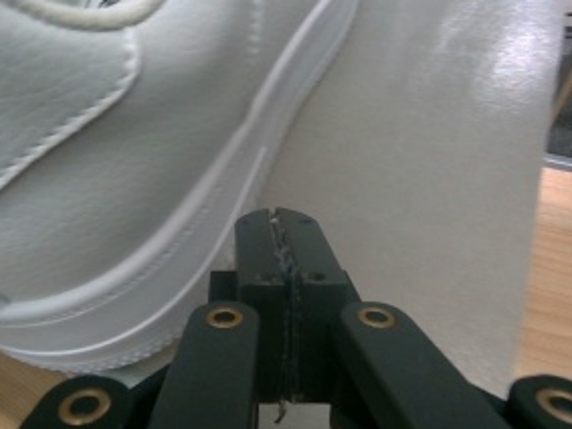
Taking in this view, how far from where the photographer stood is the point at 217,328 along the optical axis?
68 millimetres

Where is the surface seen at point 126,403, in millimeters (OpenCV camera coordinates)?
(-20, 24, 54)

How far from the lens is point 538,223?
351 mm

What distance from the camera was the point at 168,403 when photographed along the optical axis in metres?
0.052

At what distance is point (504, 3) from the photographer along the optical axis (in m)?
0.202

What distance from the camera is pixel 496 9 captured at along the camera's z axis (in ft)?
0.661

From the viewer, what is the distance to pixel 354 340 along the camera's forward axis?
0.068 meters

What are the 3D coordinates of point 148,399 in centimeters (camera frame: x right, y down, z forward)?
(-1.9, 2.6, 5.9)

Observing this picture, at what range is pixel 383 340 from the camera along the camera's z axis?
0.223 feet

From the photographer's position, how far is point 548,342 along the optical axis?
11.84 inches

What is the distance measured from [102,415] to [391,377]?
38 millimetres

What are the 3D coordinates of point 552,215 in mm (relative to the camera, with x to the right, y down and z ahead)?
(198, 1, 353)

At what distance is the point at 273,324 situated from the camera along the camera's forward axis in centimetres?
7.9

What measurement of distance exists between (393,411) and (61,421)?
4.1 centimetres

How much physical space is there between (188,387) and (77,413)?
1.4 cm
